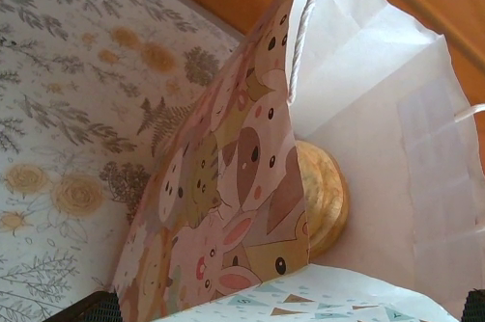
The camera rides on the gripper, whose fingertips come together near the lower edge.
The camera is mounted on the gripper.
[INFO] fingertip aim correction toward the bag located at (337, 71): right: 3.5 centimetres / up: 2.0 centimetres
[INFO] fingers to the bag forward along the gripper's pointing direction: 21.5 centimetres
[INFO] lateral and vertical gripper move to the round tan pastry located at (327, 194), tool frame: right: 2.6 centimetres / down: 5.7 centimetres
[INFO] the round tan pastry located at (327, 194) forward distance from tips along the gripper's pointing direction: 16.6 centimetres
